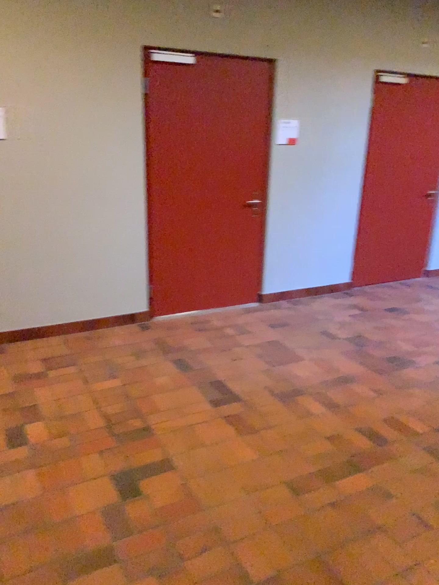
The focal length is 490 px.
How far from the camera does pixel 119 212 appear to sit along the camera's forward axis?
3.90 m

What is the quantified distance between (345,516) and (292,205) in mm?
3127

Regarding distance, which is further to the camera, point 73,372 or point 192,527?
point 73,372

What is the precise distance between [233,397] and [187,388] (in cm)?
31

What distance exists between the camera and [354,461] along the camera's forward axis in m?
2.44

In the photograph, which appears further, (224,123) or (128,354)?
(224,123)

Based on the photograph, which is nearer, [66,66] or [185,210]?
[66,66]

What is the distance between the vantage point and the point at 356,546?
6.36ft

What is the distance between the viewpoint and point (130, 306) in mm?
4207

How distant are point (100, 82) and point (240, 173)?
1.40 meters

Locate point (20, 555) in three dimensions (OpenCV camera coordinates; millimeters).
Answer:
(-759, 1032, 1866)

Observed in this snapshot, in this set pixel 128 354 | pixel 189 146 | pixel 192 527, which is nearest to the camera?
pixel 192 527

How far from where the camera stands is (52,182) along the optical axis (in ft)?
11.7

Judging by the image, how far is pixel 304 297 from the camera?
4848 mm

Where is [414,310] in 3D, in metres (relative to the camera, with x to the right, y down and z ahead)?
(1.85, 0.23, 4.60)

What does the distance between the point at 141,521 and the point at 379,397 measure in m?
1.70

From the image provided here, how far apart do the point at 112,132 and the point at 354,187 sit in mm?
2399

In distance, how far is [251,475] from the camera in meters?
2.33

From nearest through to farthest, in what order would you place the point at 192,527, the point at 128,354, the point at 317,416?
the point at 192,527 → the point at 317,416 → the point at 128,354

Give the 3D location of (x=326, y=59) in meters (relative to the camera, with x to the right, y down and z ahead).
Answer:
(0.96, -2.01, 4.30)

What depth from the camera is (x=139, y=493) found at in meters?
2.19

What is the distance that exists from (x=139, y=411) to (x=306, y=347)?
148cm

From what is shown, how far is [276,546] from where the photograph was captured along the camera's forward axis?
76.3 inches
